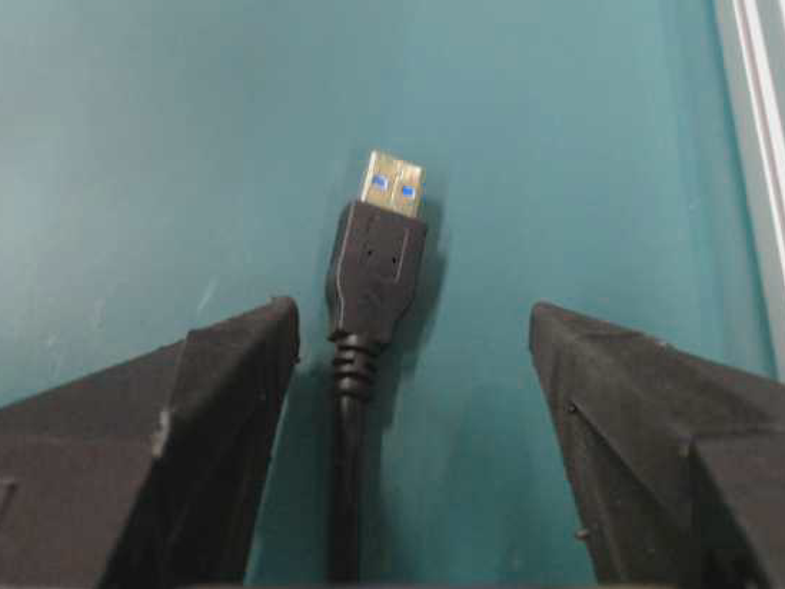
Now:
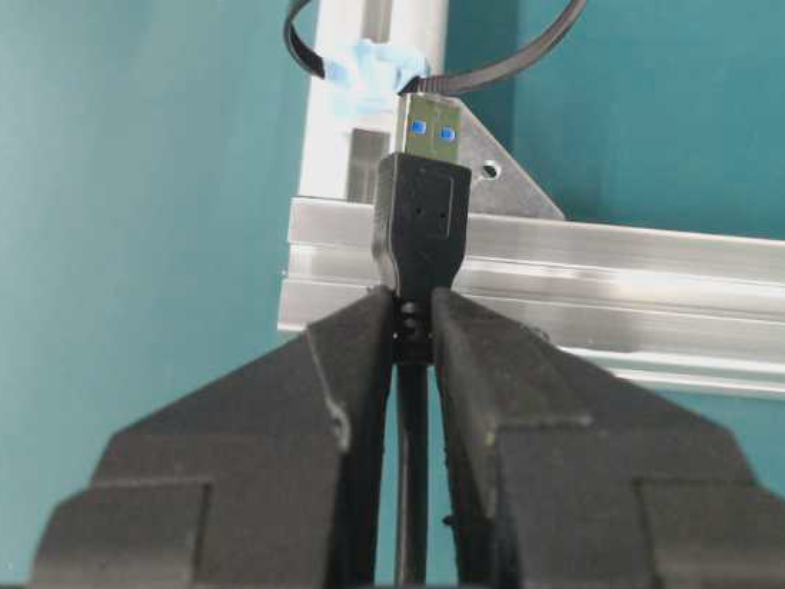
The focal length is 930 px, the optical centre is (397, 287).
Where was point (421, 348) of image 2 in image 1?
moved
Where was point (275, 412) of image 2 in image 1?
on the gripper
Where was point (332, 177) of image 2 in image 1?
out of view
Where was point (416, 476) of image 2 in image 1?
moved
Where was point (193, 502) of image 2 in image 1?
on the gripper
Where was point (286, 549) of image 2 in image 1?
on the gripper
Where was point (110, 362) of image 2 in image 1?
out of view
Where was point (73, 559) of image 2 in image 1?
on the gripper
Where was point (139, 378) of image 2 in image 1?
out of view
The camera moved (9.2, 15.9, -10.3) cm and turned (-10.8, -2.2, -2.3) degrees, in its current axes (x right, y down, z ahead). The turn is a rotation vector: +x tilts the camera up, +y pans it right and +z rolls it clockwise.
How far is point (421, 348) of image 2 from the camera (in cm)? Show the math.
Same point in image 1: it moved, so can't triangulate
Estimated depth ≈ 15.8 cm
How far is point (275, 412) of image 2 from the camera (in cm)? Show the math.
Same point in image 1: it moves with the camera, so can't triangulate
Estimated depth ≈ 8.4 cm
